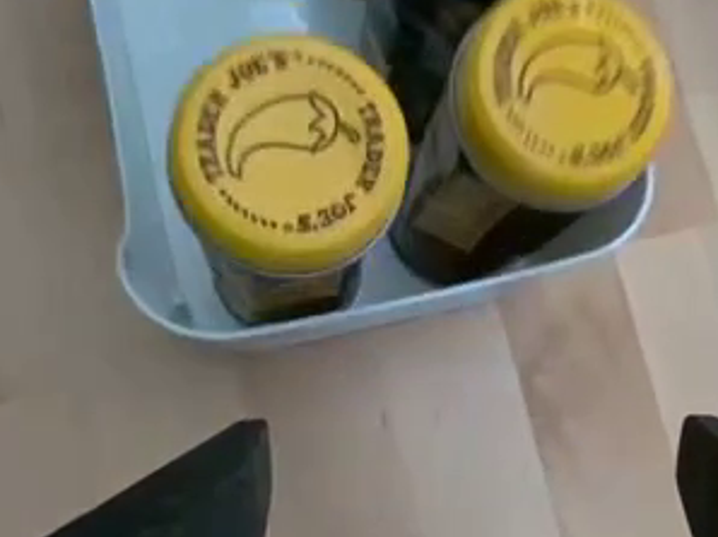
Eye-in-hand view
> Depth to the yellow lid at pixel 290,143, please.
about 16cm
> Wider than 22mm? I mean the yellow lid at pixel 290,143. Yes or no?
yes
